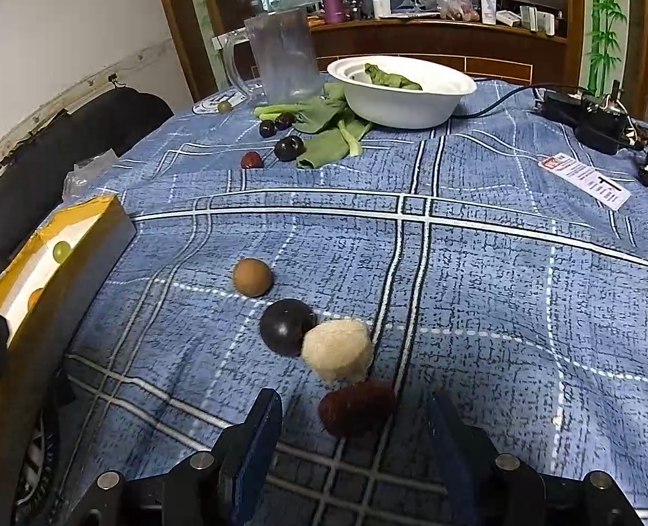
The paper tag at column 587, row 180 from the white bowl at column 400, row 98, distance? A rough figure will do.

Around 182mm.

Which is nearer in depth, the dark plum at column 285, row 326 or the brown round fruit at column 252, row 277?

The dark plum.

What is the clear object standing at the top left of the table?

It is a transparent jug with a handle.

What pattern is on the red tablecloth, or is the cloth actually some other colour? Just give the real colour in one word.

Blue

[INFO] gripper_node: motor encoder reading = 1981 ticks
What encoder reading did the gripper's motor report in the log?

The log reports a motor encoder reading of 1981 ticks.

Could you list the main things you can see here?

Bowl, jug, leafy greens, small round fruits, paper tag, cables, box, gripper fingers, patterned cloth

